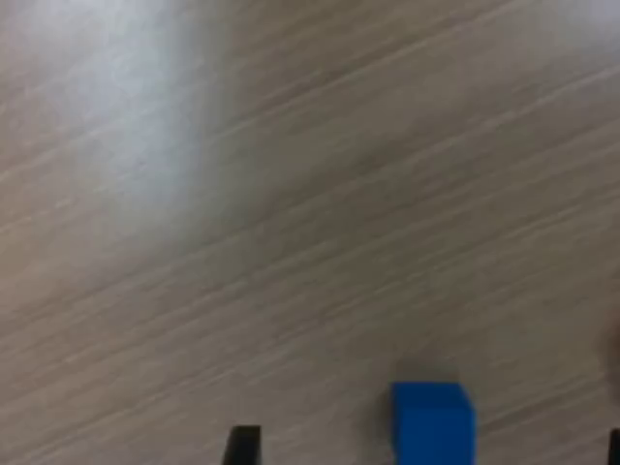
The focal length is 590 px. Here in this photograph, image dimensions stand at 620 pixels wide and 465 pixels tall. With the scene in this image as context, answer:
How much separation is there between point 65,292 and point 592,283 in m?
0.198

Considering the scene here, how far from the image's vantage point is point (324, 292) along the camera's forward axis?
225mm

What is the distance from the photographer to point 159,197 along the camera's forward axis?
0.739 feet

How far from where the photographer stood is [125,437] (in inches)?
9.15

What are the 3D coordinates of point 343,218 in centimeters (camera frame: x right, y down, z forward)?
(1.3, -0.6, 22.3)

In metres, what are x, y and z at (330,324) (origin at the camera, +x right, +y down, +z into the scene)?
(0.008, 0.034, 0.226)

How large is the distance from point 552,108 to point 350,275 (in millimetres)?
95

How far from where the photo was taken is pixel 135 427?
0.232m

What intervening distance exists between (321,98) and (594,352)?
0.454ft

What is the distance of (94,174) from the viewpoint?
225 millimetres

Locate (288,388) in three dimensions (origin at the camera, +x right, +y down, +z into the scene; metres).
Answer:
(-0.008, 0.060, 0.228)

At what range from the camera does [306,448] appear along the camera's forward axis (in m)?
0.230

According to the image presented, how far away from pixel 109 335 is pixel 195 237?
51 millimetres

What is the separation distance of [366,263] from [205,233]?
0.062 meters

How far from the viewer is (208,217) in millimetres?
225

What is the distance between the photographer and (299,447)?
23.0 centimetres

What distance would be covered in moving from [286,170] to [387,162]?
0.038 metres

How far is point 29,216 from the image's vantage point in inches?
8.96
